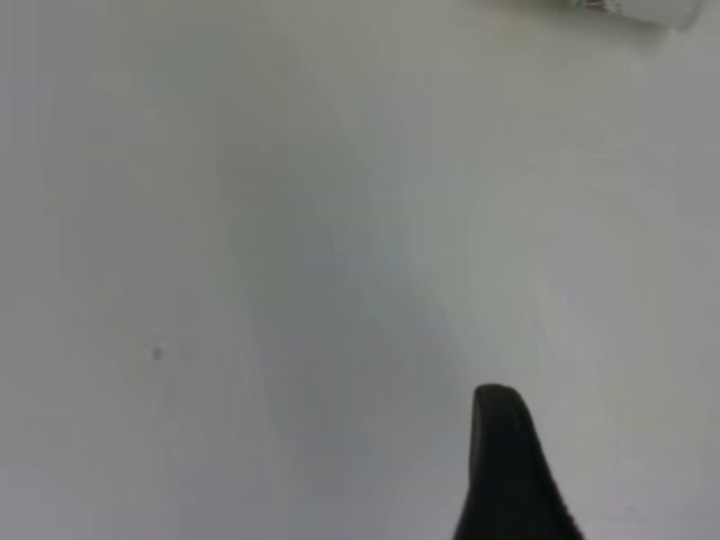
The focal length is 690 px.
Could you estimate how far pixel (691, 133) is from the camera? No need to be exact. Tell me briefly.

Around 0.38 m.

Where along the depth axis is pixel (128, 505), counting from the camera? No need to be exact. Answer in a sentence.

Pixel (128, 505) sits about 0.39 m away.

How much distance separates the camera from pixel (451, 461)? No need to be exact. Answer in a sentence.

It's about 0.38 m away.

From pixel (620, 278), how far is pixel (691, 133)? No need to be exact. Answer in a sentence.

The distance is about 0.09 m.

